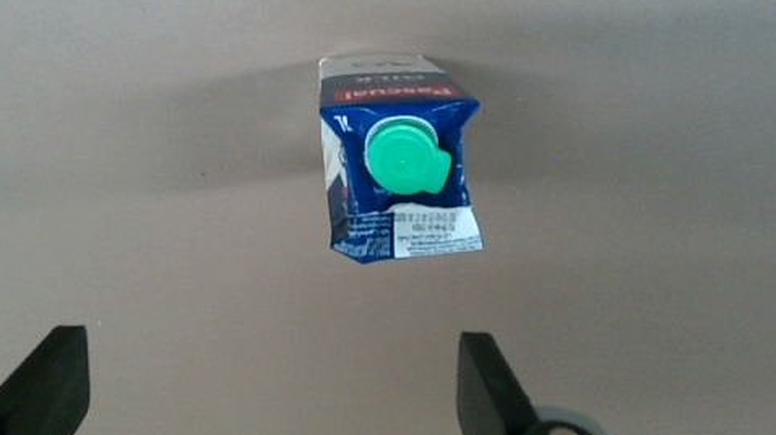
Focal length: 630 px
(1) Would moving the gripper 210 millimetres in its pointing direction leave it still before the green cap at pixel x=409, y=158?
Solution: no
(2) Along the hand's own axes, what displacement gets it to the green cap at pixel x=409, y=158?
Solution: right by 5.1 centimetres, then up by 4.0 centimetres, then forward by 11.0 centimetres
